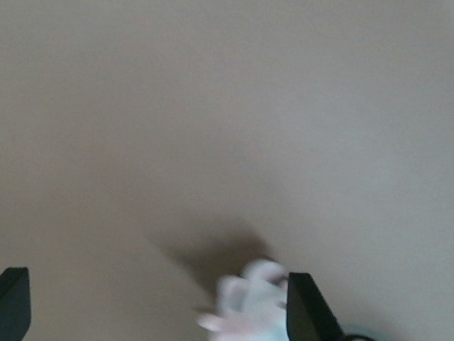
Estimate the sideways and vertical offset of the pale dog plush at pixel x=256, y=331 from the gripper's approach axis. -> 10.0 cm to the right, 22.3 cm down.
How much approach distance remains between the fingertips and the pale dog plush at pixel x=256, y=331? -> 37.3 cm.
